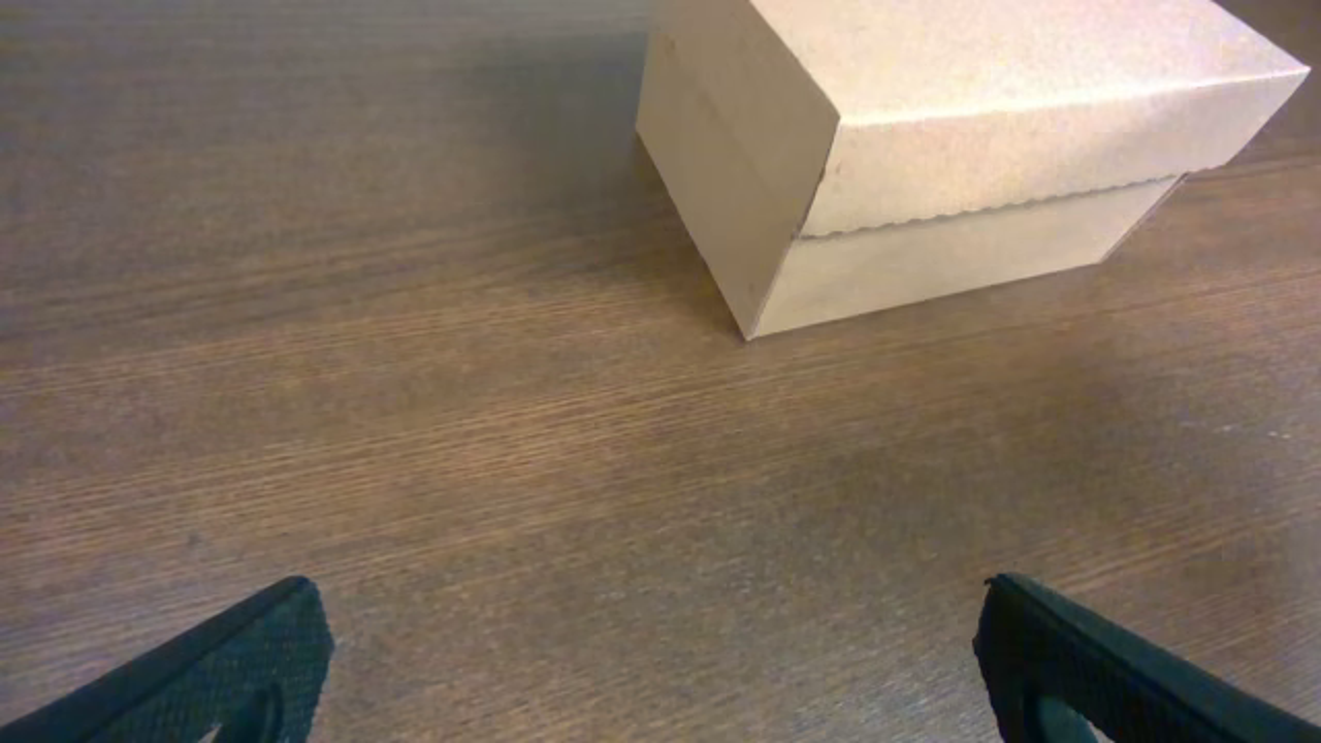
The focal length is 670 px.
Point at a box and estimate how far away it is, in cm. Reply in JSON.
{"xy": [915, 151], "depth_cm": 19.3}
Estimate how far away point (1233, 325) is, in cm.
31.0
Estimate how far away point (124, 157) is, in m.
0.26
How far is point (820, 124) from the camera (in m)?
0.18
